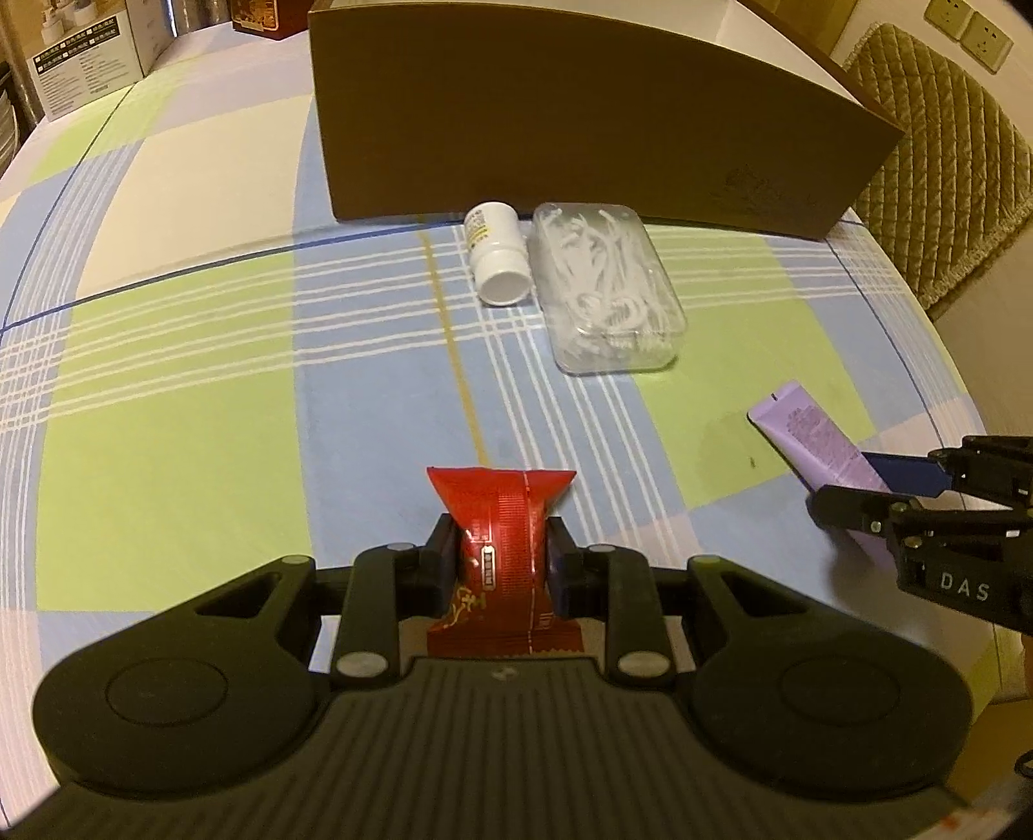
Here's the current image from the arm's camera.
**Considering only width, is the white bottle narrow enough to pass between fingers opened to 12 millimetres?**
no

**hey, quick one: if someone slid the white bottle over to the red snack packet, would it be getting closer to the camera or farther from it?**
closer

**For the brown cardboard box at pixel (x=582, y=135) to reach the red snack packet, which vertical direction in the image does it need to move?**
down

